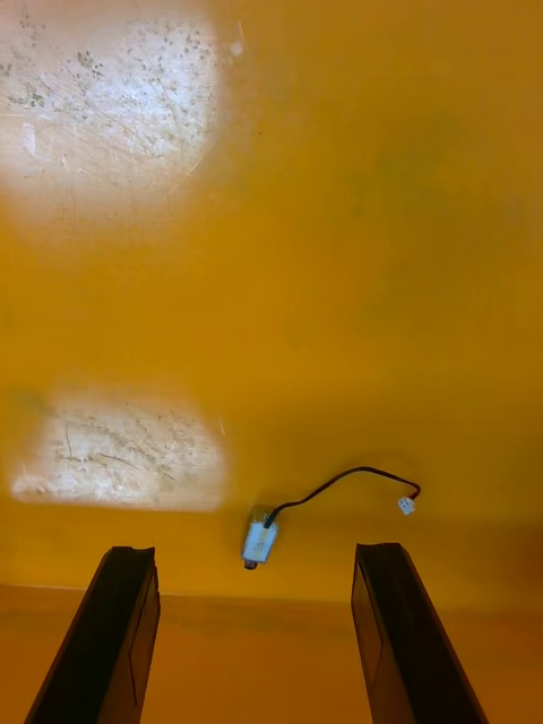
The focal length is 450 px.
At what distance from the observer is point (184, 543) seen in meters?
0.19

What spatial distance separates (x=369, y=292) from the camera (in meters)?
0.15

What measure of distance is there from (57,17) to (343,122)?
0.08 m

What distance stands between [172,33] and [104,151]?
3.8 centimetres

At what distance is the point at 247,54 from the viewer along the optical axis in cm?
12.3

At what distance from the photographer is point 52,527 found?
19.0cm

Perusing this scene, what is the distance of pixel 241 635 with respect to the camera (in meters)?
0.19

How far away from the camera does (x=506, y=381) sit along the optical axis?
160 mm

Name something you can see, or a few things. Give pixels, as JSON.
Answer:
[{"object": "black cable", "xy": [326, 484]}]

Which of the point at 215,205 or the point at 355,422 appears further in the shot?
the point at 355,422

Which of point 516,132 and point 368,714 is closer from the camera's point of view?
point 516,132

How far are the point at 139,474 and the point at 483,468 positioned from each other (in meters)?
0.14

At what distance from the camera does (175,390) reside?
0.16m

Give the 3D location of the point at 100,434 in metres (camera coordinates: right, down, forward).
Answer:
(-0.062, 0.032, 0.172)

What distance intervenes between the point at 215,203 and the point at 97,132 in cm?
4.0

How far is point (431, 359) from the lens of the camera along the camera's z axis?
0.515 feet

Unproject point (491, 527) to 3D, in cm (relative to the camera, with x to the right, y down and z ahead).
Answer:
(9.7, 7.4, 18.5)

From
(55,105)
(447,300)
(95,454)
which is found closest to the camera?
(55,105)
